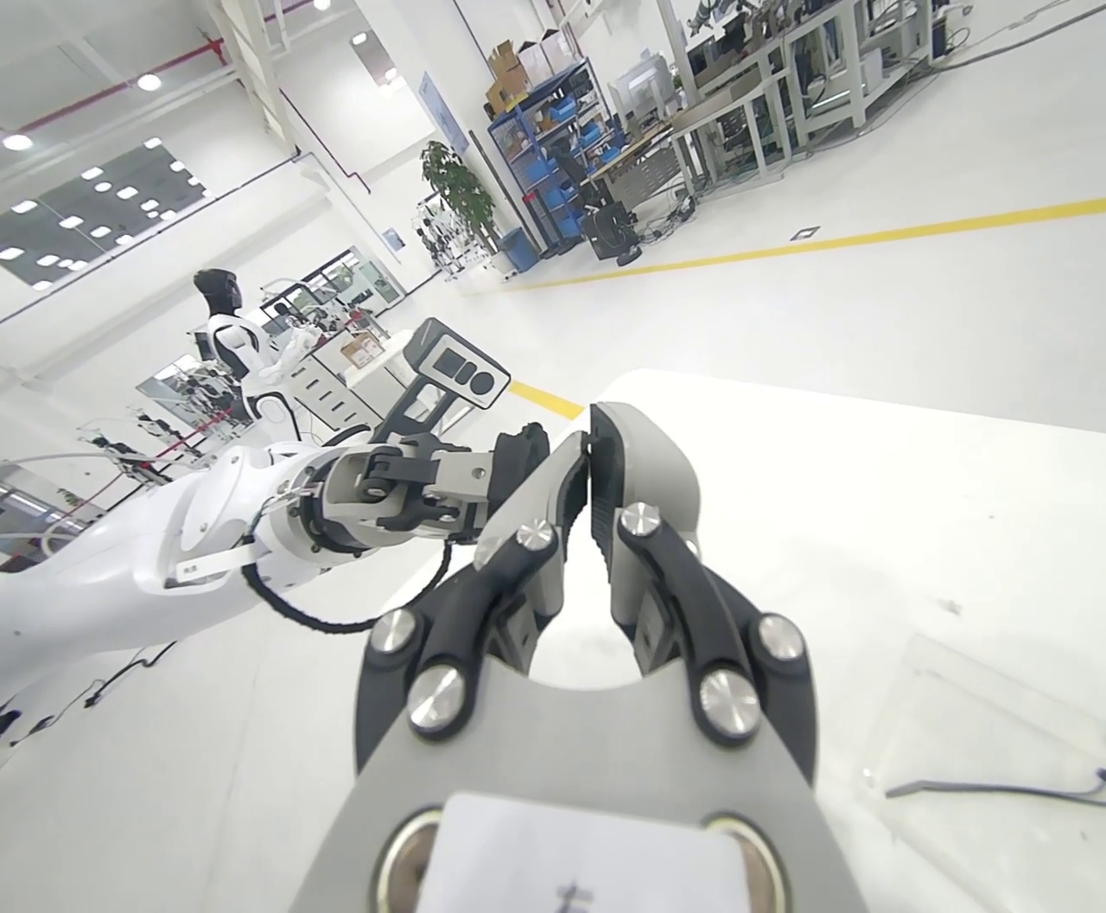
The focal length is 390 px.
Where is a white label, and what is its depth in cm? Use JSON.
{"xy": [588, 852], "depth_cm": 4.4}
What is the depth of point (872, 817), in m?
0.211
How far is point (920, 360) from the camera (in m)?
1.257
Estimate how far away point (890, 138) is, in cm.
255.6
